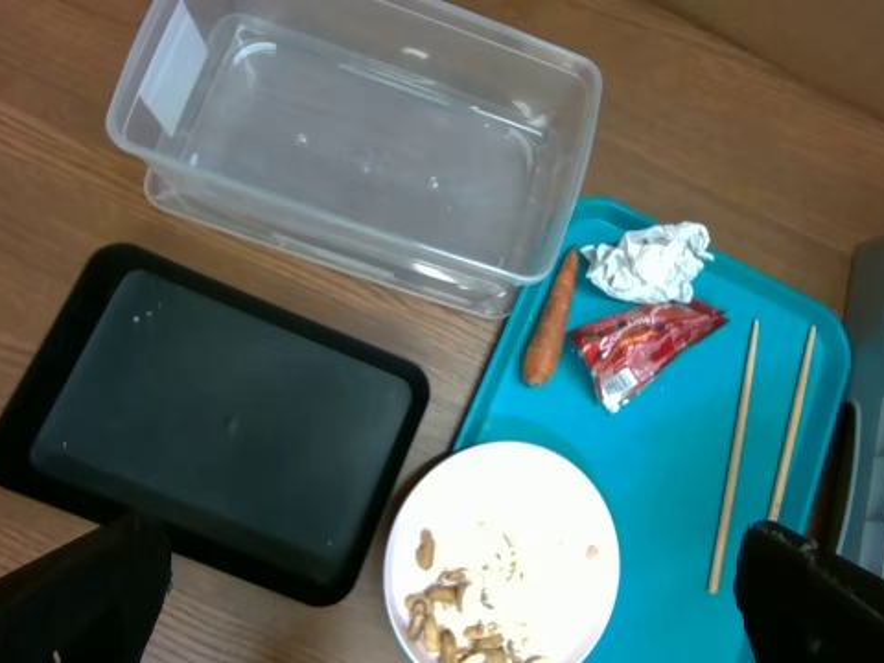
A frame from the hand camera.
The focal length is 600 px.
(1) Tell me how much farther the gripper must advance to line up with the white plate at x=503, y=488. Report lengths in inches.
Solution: About 12.0 in, forward only.
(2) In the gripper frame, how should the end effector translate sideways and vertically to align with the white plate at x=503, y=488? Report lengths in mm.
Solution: It's 38 mm to the right and 249 mm down in the gripper's frame.
